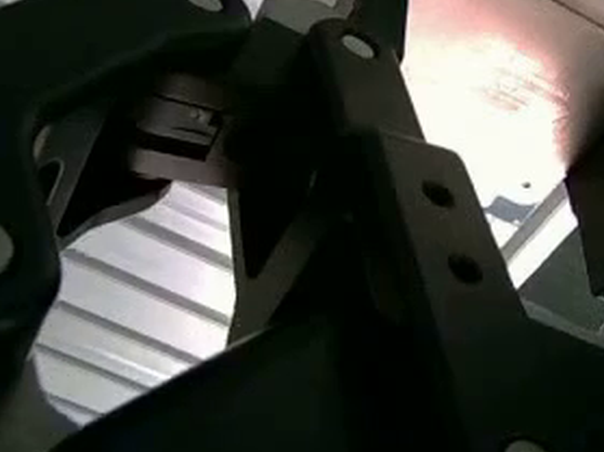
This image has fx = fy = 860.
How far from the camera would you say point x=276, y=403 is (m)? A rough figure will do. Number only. 0.07
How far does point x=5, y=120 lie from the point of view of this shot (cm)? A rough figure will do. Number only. 8
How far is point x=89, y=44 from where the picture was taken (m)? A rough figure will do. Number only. 0.09
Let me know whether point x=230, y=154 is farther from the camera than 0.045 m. Yes
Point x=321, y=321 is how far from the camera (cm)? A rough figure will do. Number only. 8
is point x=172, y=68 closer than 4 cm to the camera No
